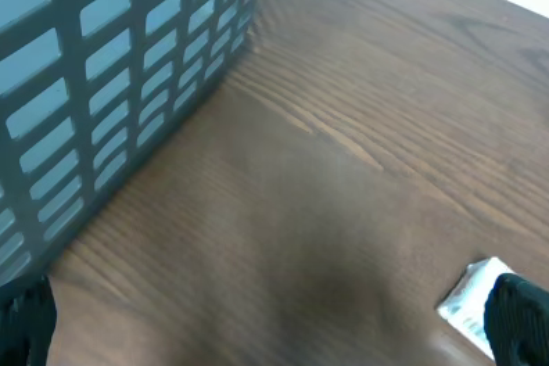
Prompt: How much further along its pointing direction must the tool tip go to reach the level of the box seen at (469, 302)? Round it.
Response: 14 centimetres

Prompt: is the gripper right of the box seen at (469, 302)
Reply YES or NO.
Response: NO

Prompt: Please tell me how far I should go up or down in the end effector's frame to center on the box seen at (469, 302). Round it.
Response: down: 15 centimetres

